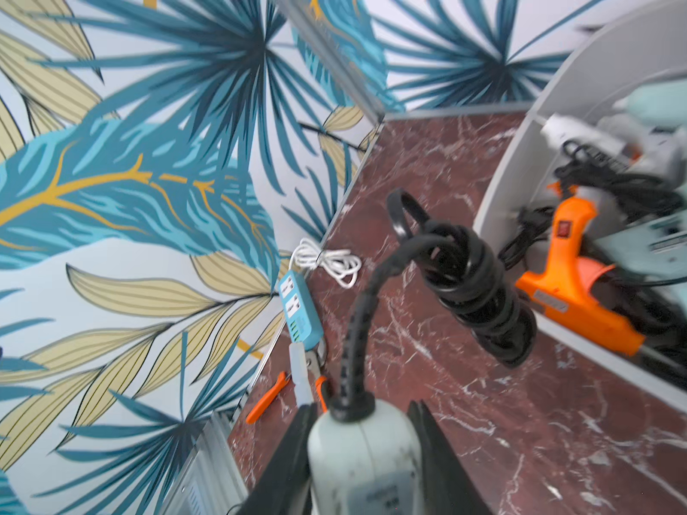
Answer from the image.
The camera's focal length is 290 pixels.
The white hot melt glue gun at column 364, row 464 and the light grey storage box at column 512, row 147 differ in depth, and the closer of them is the white hot melt glue gun.
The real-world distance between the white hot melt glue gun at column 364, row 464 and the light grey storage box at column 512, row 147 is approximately 34.1 centimeters.
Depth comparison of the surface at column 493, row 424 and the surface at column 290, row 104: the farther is the surface at column 290, row 104.
